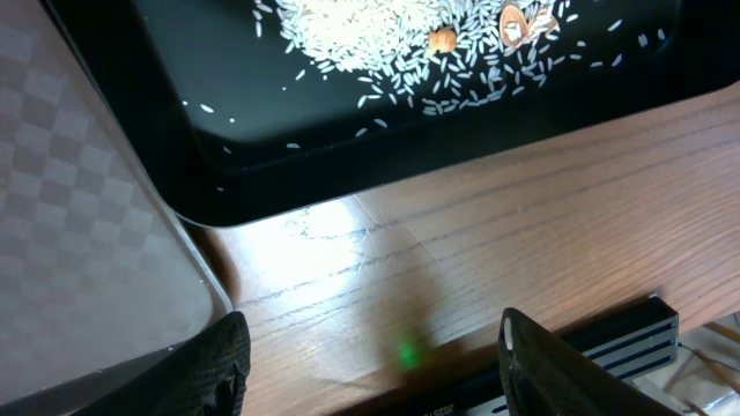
State the distance between the gripper fingertips and the black tray at (168, 52).
1: 9 centimetres
2: 26 centimetres
3: 15 centimetres
-> 3
